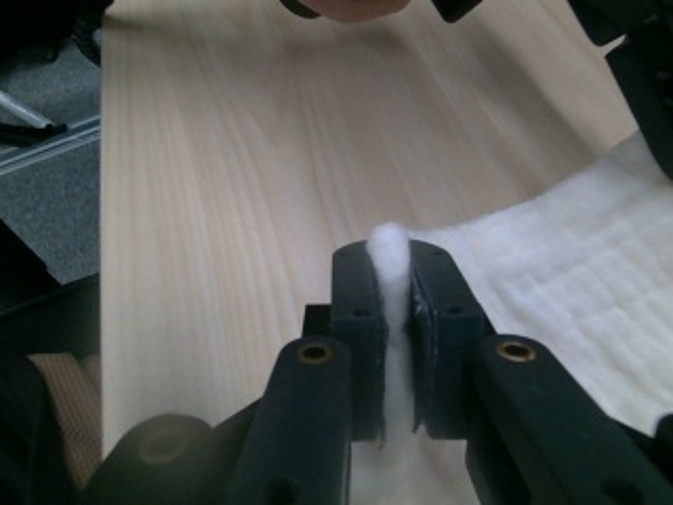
Under 4 inches from the camera, the point at 531,362?
(A) No
(B) Yes
Answer: B
Under 10 inches from the camera, the point at 671,245?
(A) No
(B) Yes
Answer: B
Under 6.5 inches from the camera, the point at 85,463?
(A) Yes
(B) No
Answer: B
Under 13 inches from the camera, the point at 146,169?
(A) Yes
(B) No
Answer: A
Under 32 inches from the camera, the point at 47,51?
(A) Yes
(B) No
Answer: B
Under 1.5 inches from the camera, the point at 560,478?
(A) Yes
(B) No
Answer: B
Let me check the distance from the point at 671,245 to the point at 146,169.
(A) 7.1 inches
(B) 3.6 inches
Answer: A
